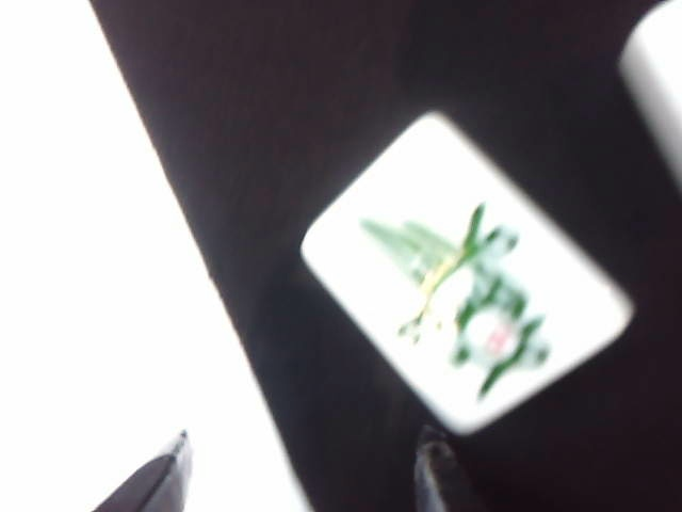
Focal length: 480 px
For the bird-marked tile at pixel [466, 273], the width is 4 cm.
